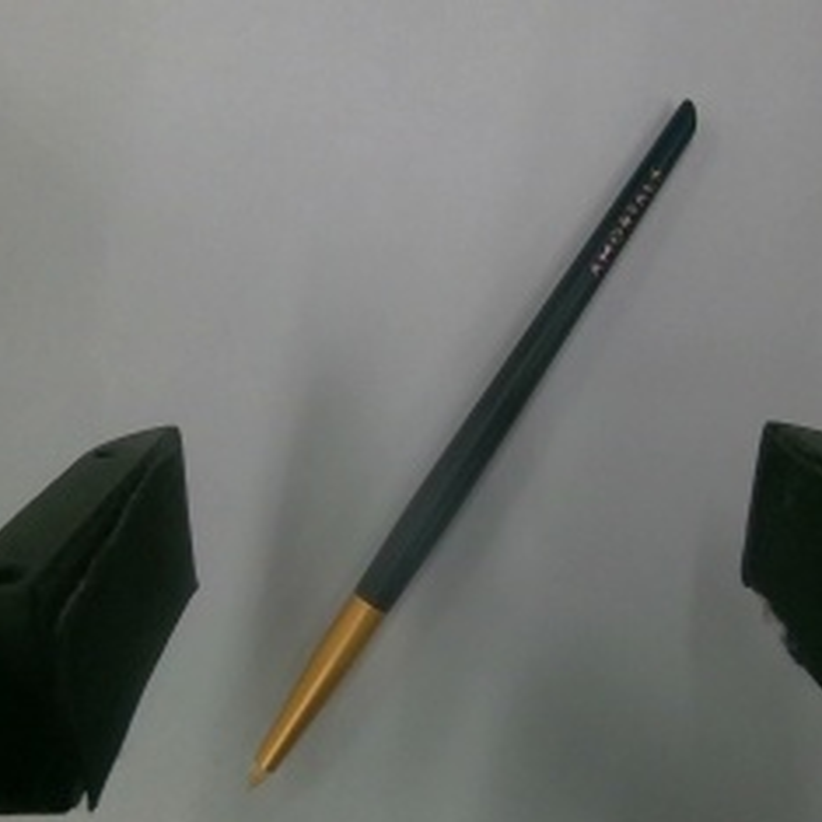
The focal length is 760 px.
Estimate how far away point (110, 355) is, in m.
0.14
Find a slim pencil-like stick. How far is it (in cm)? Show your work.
Pixel: (449, 480)
Endpoints: (253, 777), (695, 113)
Span in pixels = √((695 − 253)² + (777 − 113)²) = 798 px
True span ≈ 14.9 cm
Depth = focal length × true span / span in pixels = 760 × 14.9 / 798 = 14.2 cm
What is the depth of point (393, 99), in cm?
14.5
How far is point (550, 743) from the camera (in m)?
0.14
